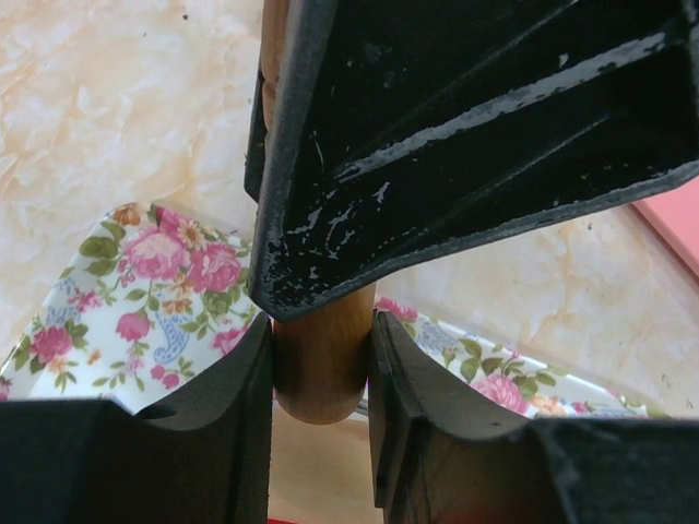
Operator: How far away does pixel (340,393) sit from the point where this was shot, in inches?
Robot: 5.1
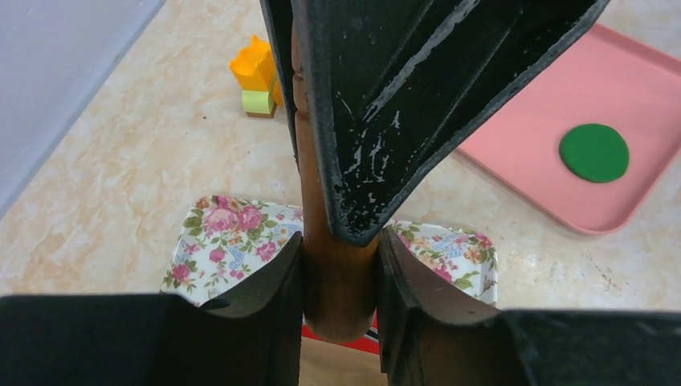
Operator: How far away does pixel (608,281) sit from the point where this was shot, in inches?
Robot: 11.5
